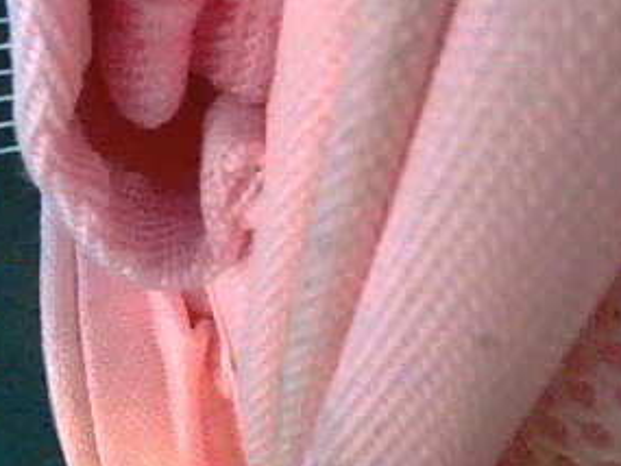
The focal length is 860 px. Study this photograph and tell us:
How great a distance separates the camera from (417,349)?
0.184 ft

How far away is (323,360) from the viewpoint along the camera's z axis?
64 millimetres

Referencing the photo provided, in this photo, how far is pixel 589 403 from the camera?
64 mm

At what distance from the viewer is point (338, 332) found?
63 mm

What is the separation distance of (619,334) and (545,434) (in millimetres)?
12

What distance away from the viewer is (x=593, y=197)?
0.051m

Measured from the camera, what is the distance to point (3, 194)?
0.615 m

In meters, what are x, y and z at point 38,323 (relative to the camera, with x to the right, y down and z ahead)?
(-0.200, 0.066, 0.627)

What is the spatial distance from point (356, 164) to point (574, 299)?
0.68 inches

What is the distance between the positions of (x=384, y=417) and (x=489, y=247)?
0.014 metres

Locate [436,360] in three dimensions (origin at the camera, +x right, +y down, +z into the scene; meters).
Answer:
(0.008, 0.008, 0.056)

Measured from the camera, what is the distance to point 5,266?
617 mm

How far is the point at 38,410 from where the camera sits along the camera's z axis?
0.628 m

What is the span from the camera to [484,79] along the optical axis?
51 mm

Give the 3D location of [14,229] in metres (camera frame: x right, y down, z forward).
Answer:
(-0.214, -0.002, 0.619)

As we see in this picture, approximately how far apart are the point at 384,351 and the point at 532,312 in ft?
0.033
